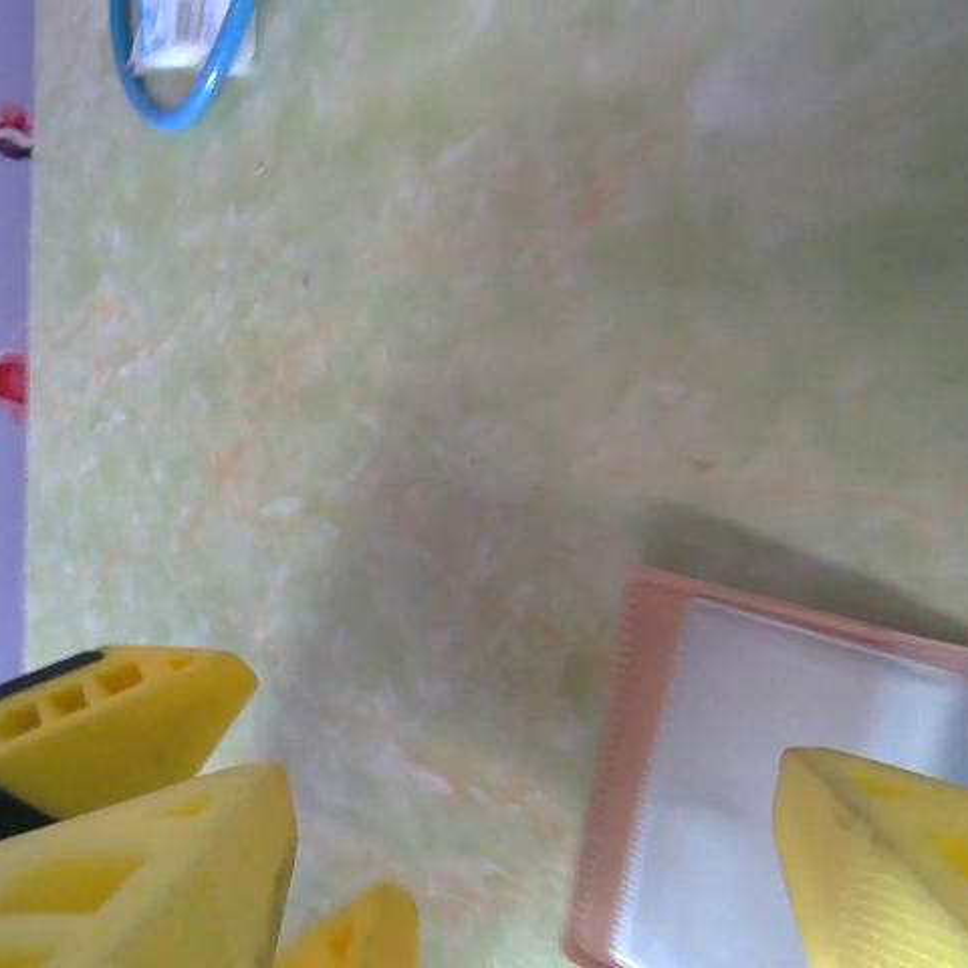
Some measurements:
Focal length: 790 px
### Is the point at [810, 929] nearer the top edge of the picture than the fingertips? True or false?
False.

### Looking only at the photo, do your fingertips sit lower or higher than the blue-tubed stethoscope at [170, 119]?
Lower.

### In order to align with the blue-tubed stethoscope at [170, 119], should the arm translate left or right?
Left.

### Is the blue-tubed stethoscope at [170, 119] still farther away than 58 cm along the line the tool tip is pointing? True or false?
False.

